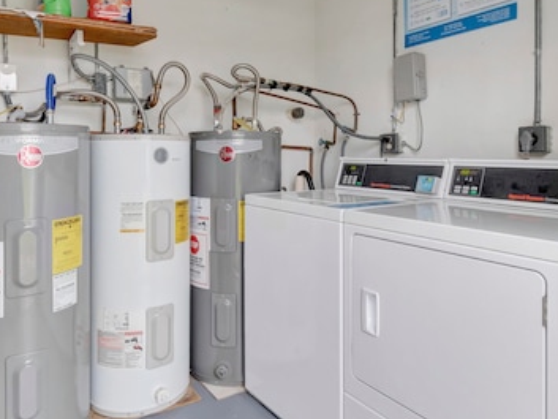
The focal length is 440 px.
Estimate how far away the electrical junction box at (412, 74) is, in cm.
212.7
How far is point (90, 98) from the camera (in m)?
1.841
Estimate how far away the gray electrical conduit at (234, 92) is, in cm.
231.7
